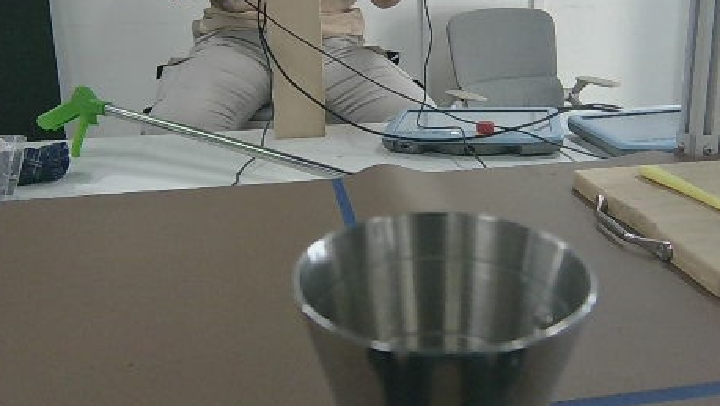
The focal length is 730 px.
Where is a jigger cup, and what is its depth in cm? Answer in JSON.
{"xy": [415, 359], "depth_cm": 17.5}
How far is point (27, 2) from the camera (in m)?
2.297
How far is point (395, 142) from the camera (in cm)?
121.8
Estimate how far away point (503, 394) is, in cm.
18.0
